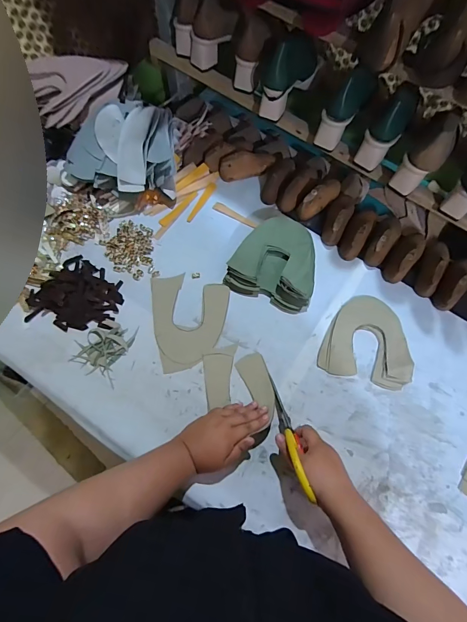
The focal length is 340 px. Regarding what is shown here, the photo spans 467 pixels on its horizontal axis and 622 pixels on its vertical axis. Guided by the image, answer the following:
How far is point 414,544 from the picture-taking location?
52.9 centimetres

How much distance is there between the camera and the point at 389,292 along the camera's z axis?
700 millimetres

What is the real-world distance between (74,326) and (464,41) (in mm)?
751

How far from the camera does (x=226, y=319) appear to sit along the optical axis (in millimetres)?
665

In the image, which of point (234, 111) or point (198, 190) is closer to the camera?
point (198, 190)

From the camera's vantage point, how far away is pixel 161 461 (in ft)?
1.520

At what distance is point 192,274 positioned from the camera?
0.700 metres

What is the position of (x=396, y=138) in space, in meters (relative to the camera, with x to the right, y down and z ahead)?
(0.311, -0.328, 0.642)

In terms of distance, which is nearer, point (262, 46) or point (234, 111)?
point (262, 46)

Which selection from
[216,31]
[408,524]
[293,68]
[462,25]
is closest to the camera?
[462,25]

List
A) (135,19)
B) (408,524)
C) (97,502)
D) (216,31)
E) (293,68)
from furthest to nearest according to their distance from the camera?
(135,19) → (216,31) → (293,68) → (408,524) → (97,502)

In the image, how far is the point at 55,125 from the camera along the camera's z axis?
27.80 inches

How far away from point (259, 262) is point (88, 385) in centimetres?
39.8

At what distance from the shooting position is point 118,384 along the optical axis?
61.0 cm

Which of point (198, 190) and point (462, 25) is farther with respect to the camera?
point (198, 190)

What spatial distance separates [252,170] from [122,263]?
371mm

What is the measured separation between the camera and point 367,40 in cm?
48.8

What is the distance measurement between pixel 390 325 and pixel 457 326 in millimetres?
146

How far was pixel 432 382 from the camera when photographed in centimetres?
63.2

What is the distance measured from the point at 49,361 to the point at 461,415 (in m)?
0.756

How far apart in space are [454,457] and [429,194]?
489 mm

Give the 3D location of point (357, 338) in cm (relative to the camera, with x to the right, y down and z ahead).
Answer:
(24.1, 5.3, 65.4)

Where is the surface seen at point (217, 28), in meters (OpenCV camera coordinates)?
(-0.034, -0.603, 0.718)
